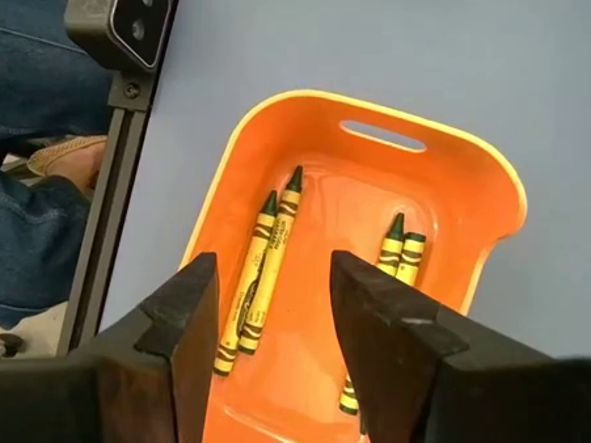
how much to move the arm left or right and up or down so it lines up with the orange tray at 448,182
[centimetres]
7.6 cm to the right, 0.4 cm up

Give me the fingertip distance to the yellow crayon at 291,195. [centimetres]
9.7 cm

How far does the camera sit from the orange tray, in centimetres?
17.2 cm

